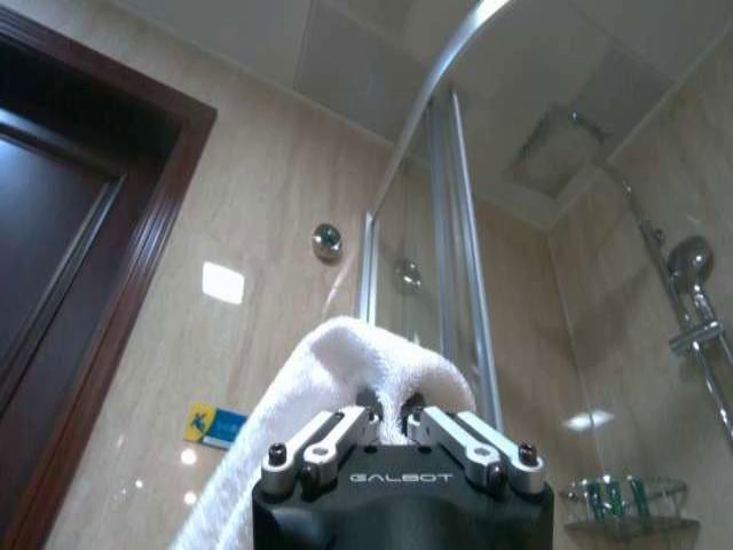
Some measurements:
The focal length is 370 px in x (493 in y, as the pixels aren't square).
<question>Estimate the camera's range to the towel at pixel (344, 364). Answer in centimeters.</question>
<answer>23.0 cm</answer>
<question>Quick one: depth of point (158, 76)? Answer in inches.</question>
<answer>47.0 in</answer>
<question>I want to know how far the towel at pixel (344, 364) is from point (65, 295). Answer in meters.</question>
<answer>0.998 m</answer>
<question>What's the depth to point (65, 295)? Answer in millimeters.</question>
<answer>904 mm</answer>
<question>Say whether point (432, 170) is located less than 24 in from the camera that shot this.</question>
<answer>no</answer>
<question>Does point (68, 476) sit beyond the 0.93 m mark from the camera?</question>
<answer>no</answer>
